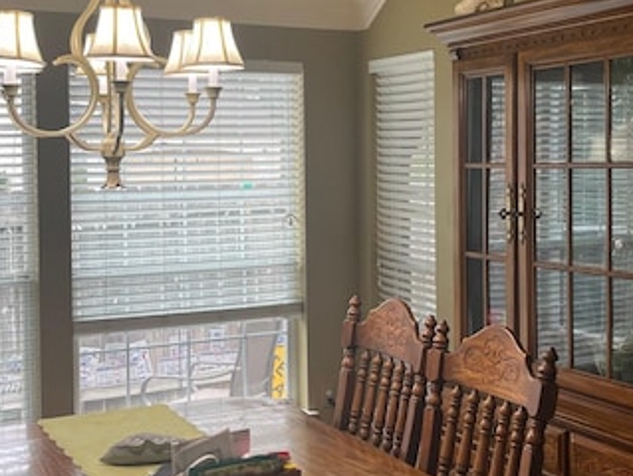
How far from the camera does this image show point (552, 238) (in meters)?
2.87

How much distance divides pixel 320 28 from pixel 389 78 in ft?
1.35

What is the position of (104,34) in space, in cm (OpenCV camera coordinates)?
(-46, -44, 202)

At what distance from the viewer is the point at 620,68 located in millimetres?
2579

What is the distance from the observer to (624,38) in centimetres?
253

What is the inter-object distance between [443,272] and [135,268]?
1.34 metres

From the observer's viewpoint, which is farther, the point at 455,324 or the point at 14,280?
the point at 14,280

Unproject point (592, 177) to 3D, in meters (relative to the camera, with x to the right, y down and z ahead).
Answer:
(0.79, -0.17, 2.70)

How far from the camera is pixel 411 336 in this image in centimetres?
259

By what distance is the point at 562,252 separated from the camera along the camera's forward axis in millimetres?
2832

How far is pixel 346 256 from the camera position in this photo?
4602mm

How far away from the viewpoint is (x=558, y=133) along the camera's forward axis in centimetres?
280

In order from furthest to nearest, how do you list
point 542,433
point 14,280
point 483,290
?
point 14,280 → point 483,290 → point 542,433

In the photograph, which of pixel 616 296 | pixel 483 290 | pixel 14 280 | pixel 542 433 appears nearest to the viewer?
pixel 542 433

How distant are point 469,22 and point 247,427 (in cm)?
146

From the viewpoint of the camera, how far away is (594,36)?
8.62 feet

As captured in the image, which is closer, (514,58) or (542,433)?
(542,433)

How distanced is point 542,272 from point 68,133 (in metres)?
1.48

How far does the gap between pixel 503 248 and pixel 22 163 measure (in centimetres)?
202

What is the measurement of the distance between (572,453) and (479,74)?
1.23 meters

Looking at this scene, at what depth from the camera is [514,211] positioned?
2.97 metres

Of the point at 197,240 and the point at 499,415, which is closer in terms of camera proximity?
the point at 499,415

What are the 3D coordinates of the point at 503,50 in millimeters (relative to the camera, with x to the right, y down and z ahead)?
(596, -600, 2981)
